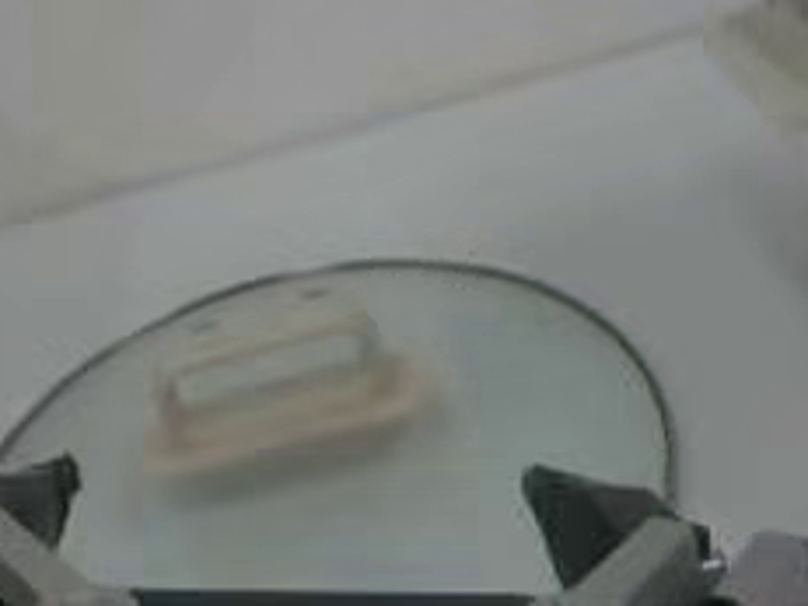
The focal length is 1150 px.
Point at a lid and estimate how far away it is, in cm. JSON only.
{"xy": [306, 432], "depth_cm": 41.9}
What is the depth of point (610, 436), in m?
0.42
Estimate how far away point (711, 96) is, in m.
0.61
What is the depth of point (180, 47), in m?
0.68
